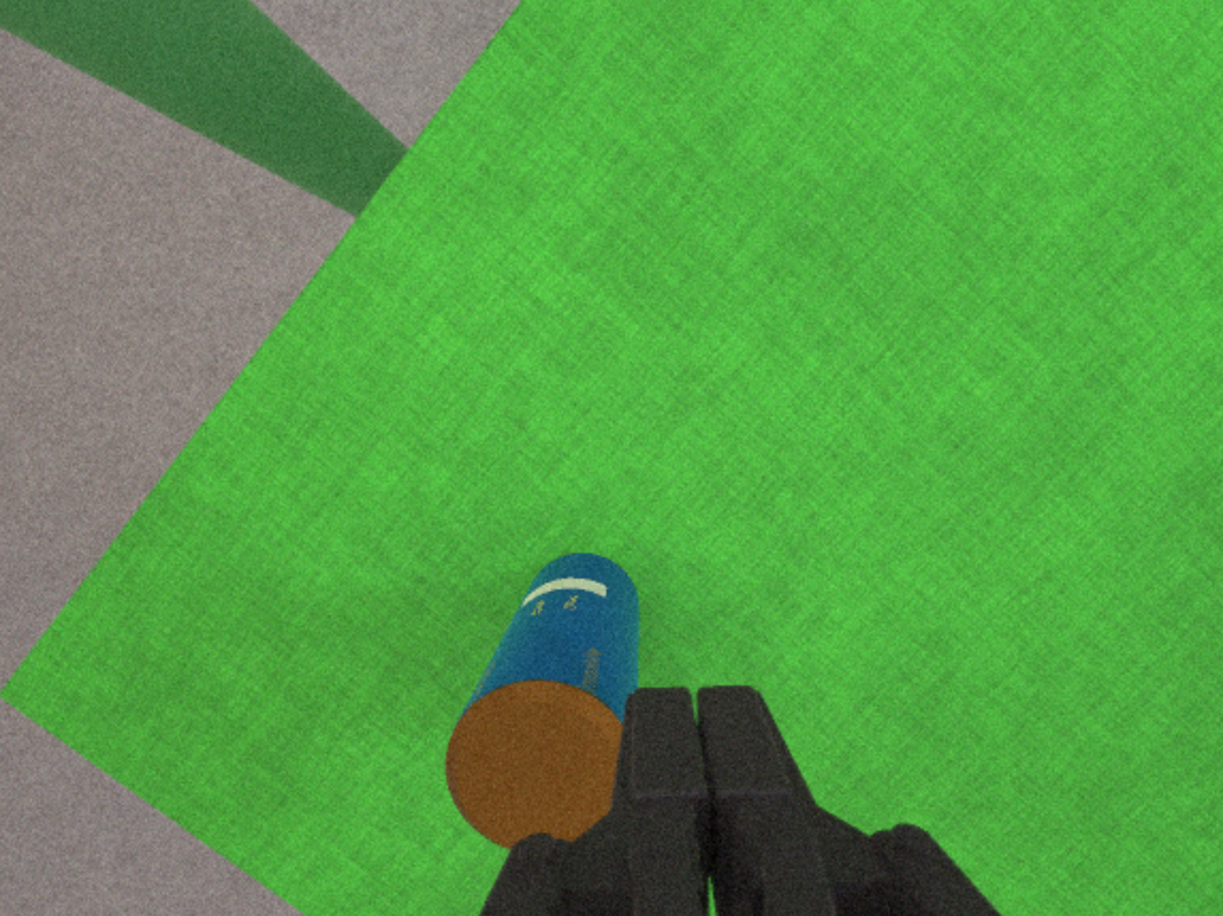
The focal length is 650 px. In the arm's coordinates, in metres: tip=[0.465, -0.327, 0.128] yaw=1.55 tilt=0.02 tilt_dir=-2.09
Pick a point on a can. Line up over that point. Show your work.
Can: at (549, 707)
Spot straight below the gripper: (664, 523)
Gap right in the image ~ -0.035 m
Gap up in the image ~ -0.018 m
Image right, in the arm's axes = (cos(yaw), sin(yaw)) = (cos(1.55), sin(1.55)) = (0.021, 1.000)
Image up, in the arm's axes = (-sin(yaw), cos(yaw)) = (-1.000, 0.021)
Move = gap right * image right + gap up * image up = -0.035 * (0.021, 1.000) + (-0.018) * (-1.000, 0.021) = (0.017, -0.035) m
Goal = tip + move = (0.465, -0.327) + (0.017, -0.035) = (0.482, -0.362) m
Length of the move = sqrt(0.017**2 + (-0.035)**2) = 0.039 m
Lined up before moving (within 0.02 m)? 0.039 >= 0.02, so no
